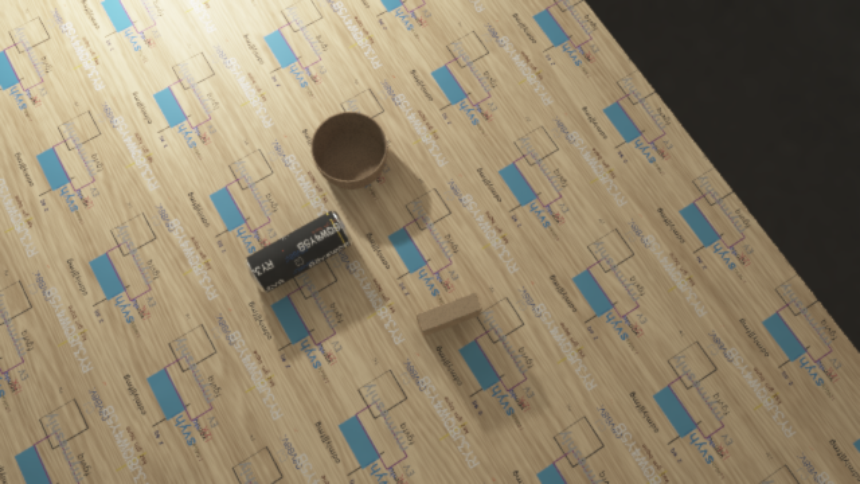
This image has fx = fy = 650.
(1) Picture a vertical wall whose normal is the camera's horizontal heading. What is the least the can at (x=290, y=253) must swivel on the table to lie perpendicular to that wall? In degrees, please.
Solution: 58
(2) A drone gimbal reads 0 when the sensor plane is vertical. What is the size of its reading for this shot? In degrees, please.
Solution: 75
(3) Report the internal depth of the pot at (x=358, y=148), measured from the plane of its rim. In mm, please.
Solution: 46
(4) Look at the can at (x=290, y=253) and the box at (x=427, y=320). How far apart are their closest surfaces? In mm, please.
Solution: 130
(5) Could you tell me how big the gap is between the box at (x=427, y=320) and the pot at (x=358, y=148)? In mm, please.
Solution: 194
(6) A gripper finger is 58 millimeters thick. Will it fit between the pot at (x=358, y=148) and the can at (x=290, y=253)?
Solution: No
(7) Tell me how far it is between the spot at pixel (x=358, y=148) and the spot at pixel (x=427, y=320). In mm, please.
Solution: 275
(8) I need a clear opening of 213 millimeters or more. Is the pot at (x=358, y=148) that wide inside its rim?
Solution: No
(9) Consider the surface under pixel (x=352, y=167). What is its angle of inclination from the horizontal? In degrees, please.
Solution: 0
